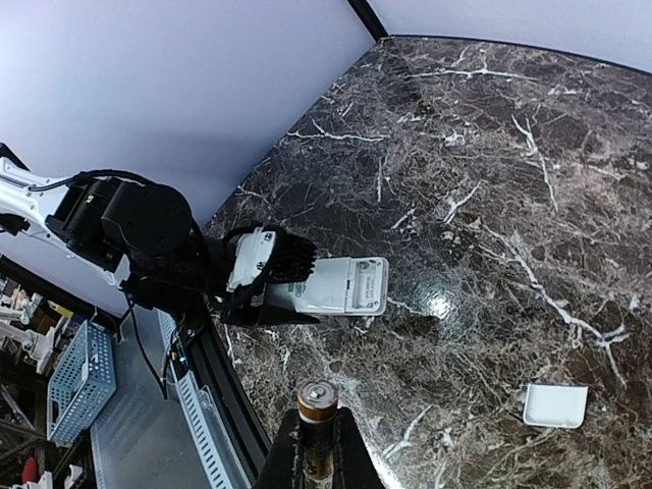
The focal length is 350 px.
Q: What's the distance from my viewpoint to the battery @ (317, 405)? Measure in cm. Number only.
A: 8.2
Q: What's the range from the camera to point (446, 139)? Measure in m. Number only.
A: 0.463
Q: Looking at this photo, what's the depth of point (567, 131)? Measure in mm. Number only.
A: 345
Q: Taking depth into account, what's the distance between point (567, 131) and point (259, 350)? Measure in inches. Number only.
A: 20.0
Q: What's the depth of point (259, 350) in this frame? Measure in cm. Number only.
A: 47.3
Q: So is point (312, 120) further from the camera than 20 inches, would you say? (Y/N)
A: Y
